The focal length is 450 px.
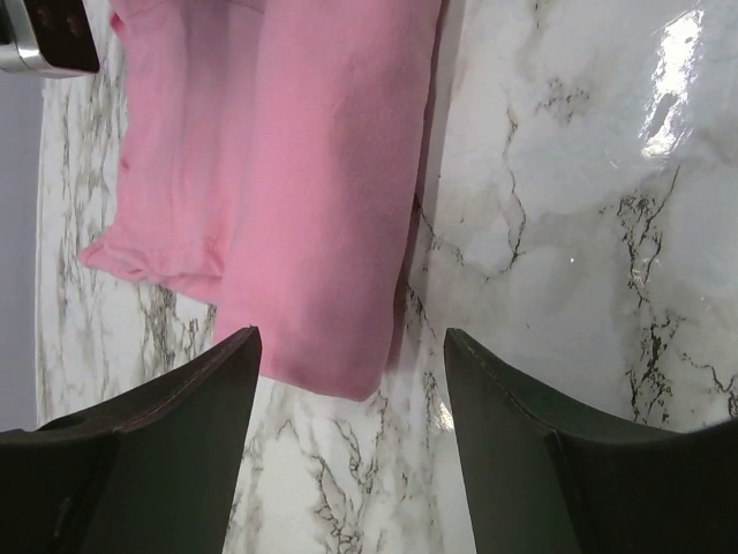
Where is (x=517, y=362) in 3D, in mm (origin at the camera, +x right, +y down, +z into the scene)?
(50, 28, 157)

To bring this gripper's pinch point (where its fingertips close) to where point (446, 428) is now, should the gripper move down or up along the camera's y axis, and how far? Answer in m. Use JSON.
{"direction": "down", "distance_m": 0.038}

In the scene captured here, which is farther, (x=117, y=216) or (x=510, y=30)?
(x=117, y=216)

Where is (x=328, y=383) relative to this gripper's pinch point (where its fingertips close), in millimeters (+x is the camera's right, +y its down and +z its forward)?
(-10, 19, 19)

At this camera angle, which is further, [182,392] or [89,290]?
[89,290]

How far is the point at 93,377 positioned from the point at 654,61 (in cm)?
47.9

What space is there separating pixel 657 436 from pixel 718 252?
0.248 ft

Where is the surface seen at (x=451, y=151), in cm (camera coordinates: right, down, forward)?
(3.0, -4.9, 17.0)

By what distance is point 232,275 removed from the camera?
0.182 metres

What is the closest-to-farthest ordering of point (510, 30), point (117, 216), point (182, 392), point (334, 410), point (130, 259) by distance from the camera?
point (182, 392)
point (510, 30)
point (334, 410)
point (130, 259)
point (117, 216)

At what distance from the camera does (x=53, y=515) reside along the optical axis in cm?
5.7

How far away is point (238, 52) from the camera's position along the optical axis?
242mm

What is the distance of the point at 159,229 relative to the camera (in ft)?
0.971

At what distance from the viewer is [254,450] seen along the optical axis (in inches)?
10.24

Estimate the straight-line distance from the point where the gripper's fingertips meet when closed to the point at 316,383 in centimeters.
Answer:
3.0

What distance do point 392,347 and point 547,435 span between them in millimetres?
127

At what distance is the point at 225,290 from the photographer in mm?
186

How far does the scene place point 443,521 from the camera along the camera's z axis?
0.179 metres

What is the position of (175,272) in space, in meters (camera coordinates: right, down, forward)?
(-0.125, -0.006, 0.288)

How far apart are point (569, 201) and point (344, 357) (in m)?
0.093

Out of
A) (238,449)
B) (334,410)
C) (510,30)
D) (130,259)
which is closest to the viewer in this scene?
(238,449)

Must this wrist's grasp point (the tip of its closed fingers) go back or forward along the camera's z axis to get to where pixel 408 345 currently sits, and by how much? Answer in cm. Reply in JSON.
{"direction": "forward", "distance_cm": 3.8}

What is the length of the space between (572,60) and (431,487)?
0.535 feet

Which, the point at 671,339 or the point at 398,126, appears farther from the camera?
the point at 398,126

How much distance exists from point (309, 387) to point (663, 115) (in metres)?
0.142

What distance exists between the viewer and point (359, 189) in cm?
15.8

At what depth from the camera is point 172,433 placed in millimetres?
85
